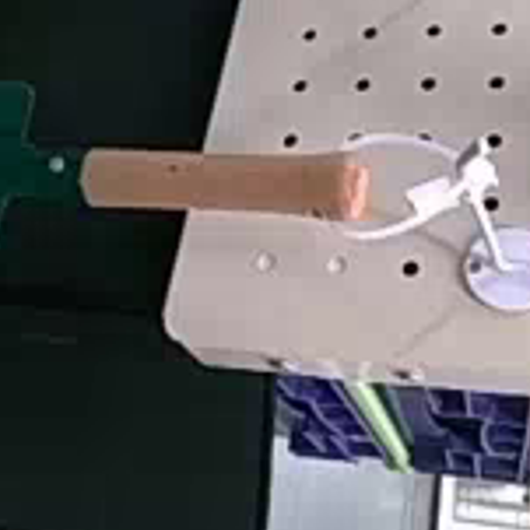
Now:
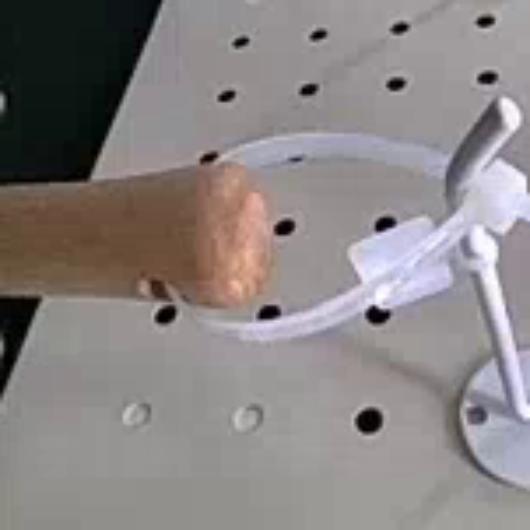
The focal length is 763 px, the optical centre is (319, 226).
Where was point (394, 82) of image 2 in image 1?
[433, 29]
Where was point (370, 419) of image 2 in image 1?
[411, 268]
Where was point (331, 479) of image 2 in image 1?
[387, 302]
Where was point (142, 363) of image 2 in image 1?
[268, 230]
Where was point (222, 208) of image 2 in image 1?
[350, 177]
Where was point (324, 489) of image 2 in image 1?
[383, 308]
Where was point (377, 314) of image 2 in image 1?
hidden
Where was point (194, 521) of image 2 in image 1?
[307, 324]
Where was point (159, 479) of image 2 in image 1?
[284, 300]
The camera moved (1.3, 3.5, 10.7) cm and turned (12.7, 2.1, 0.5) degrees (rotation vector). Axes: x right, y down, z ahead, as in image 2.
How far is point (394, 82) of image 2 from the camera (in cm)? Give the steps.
Match in image 1: (433, 29)
Lens distortion: small
Without the rotation = (433, 29) rotated by (-12.7, -2.1, -0.5) degrees = (400, 202)
Disparity in y = 202 - 82 = 120 px
Pixels from centre = 202 - 226 = -24 px
Depth = (focal length * move down - pixels from centre * move ahead) / disparity = (763 * 3.5 - (-24) * 10.7) / 120 = (2670.5 - (-256.8)) / 120 = 2927.3 / 120 = 24.4 cm
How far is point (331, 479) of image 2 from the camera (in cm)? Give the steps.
Match in image 1: (387, 302)
Lens distortion: small
Without the rotation = (387, 302) rotated by (-12.7, -2.1, -0.5) degrees = (363, 479)
Disparity in x = 363 - 331 = 32 px
Pixels from centre = 363 - 319 = 44 px
Depth = (focal length * move right - pixels from centre * move ahead) / disparity = (763 * 1.3 - 44 * 10.7) / 32 = (991.9 - 470.8) / 32 = 521.1 / 32 = 16.3 cm
